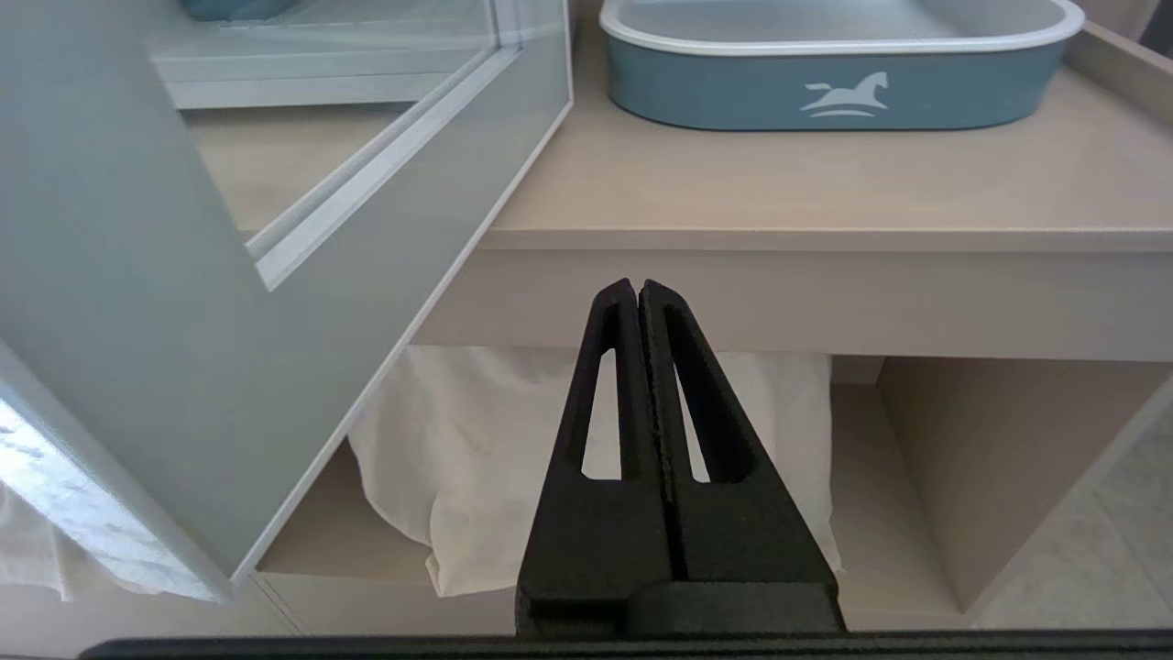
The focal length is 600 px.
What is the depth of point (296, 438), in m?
0.185
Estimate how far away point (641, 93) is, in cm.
43.9
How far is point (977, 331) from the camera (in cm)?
37.7
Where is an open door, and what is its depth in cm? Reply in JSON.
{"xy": [182, 322], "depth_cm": 14.5}
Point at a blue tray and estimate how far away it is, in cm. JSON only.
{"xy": [835, 83], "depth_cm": 39.9}
